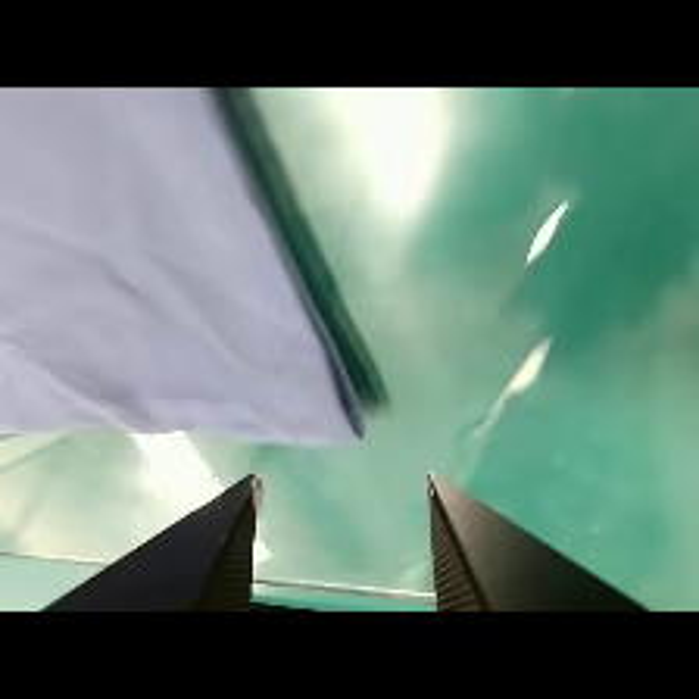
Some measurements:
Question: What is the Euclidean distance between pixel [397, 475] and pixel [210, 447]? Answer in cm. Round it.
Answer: 8 cm

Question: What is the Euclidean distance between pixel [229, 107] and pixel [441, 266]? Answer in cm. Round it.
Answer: 7 cm

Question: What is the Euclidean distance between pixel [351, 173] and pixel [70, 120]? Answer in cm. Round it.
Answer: 8 cm

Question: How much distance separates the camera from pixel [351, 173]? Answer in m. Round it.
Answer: 0.19 m

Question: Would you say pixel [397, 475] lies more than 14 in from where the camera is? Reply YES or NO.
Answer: NO

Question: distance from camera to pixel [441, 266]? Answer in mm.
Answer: 199 mm

